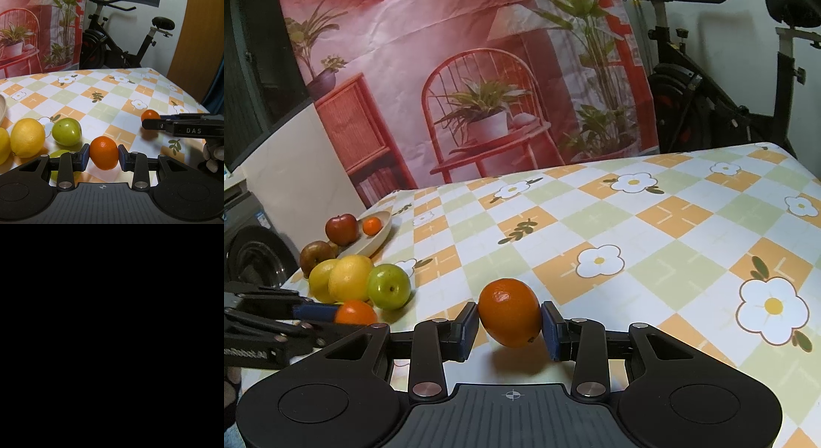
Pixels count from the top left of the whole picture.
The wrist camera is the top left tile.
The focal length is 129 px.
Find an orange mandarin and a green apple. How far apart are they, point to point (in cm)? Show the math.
Orange mandarin: pixel (104, 152), depth ≈ 13.5 cm
Green apple: pixel (66, 131), depth ≈ 18.1 cm
Gap across the image ≈ 5.6 cm
Depth gap = 18.1 - 13.5 = 4.6 cm
Total distance = √(gap across the image² + depth gap²) = √(5.6² + 4.6²) = 7.2 cm
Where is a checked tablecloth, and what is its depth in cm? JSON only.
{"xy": [78, 96], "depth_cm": 31.5}
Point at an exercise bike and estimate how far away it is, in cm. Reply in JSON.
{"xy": [116, 58], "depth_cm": 119.4}
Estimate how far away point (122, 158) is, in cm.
11.6
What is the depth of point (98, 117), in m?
0.267
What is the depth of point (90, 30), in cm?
110.8
